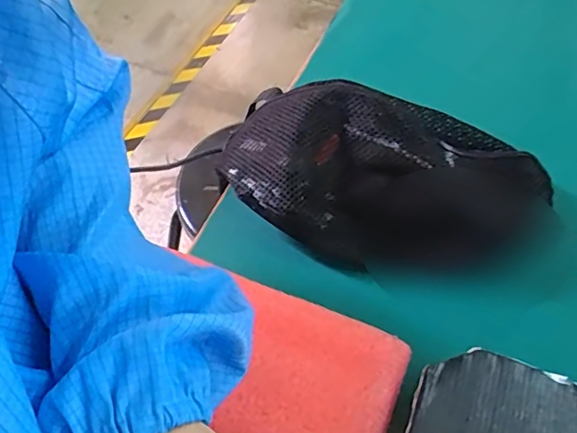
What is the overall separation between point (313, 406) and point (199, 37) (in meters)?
1.649

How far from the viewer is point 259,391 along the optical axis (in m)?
0.347

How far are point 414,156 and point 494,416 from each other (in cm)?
19.1

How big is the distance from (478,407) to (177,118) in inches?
56.41

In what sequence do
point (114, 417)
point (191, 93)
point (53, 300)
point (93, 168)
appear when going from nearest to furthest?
point (114, 417)
point (53, 300)
point (93, 168)
point (191, 93)

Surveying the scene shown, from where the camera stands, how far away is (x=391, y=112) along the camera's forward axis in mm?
423

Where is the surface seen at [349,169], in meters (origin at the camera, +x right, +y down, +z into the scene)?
(0.048, -0.037, 0.427)

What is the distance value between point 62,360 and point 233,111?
1.399m

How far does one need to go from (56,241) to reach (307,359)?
0.174 meters

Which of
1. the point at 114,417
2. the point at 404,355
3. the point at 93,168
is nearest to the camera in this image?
the point at 114,417

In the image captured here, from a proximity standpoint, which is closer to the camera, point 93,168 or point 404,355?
point 93,168

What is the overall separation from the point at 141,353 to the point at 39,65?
0.419ft

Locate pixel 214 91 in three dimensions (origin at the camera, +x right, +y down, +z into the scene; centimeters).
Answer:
(-22.2, -37.5, 163.0)

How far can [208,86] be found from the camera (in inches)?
65.95

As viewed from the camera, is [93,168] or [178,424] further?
[93,168]

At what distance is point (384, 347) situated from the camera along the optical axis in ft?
1.186

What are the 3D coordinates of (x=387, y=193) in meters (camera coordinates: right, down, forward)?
(0.078, -0.018, 0.427)

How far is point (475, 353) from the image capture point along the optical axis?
34.8cm

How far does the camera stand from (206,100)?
5.352 ft

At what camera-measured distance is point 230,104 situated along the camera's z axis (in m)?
1.610

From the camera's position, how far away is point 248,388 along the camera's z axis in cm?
34.7

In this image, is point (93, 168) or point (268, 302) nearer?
point (93, 168)

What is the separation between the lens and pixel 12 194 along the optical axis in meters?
0.220
